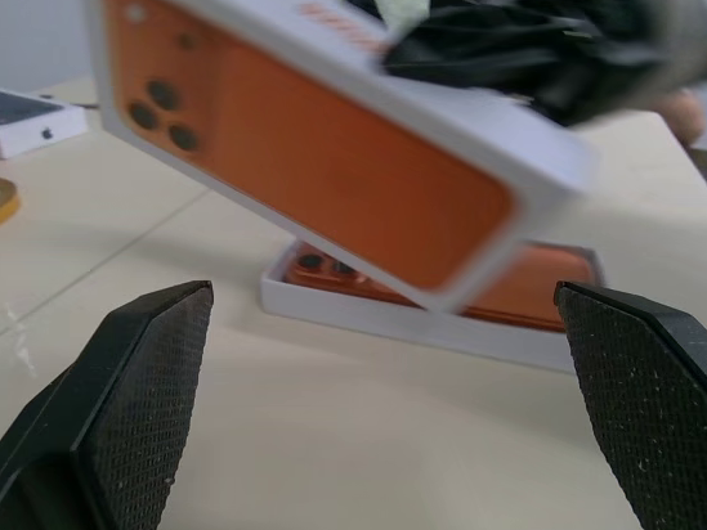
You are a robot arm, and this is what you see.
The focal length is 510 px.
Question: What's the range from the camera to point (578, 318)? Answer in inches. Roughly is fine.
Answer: Somewhere near 4 inches.

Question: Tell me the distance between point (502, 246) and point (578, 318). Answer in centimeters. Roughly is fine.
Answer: It comes to 8 centimeters.

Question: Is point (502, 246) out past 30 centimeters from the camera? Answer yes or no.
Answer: No

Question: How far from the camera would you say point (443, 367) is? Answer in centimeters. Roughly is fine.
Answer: About 23 centimeters from the camera.

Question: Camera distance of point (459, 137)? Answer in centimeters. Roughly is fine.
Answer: Maybe 15 centimeters.

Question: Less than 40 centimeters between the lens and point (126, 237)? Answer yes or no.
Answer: Yes

